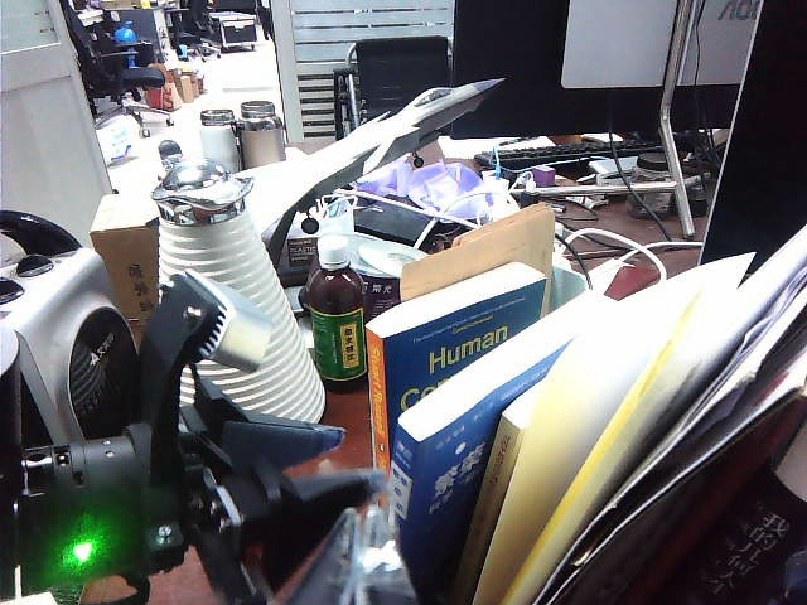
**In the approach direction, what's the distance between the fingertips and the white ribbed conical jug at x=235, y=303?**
0.126 meters along the approach axis.

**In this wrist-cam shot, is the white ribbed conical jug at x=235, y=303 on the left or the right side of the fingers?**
Easy: left.

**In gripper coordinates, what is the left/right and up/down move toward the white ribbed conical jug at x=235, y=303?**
The gripper should go 0.062 meters to the left and 0.035 meters down.

